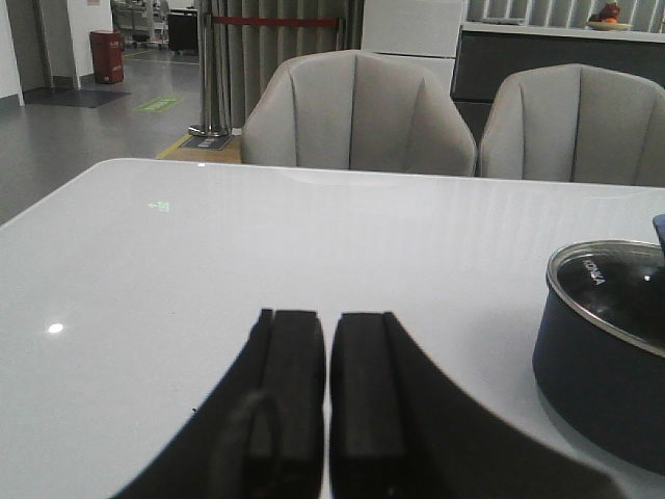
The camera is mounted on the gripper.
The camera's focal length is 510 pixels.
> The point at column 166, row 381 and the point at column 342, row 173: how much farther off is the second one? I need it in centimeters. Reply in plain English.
About 48.8 cm.
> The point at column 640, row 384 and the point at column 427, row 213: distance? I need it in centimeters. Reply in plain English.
It's about 43.1 cm.
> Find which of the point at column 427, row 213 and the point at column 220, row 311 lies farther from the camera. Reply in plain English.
I think the point at column 427, row 213.
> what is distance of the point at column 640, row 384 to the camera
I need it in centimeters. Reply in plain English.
Close to 29.8 cm.
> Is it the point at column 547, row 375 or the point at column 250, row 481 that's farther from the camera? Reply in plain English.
The point at column 547, row 375, I'd say.
